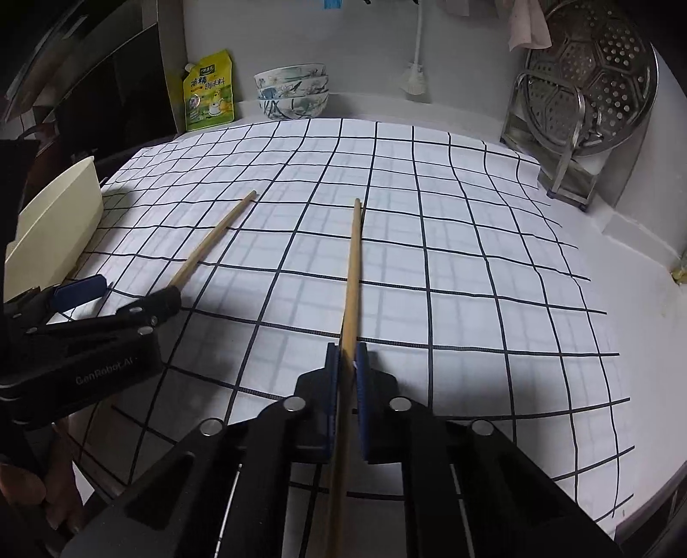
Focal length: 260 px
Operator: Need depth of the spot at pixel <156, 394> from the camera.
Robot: 10.9 cm
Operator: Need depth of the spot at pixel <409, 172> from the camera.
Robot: 25.1 cm
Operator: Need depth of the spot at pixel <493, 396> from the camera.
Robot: 11.2 cm
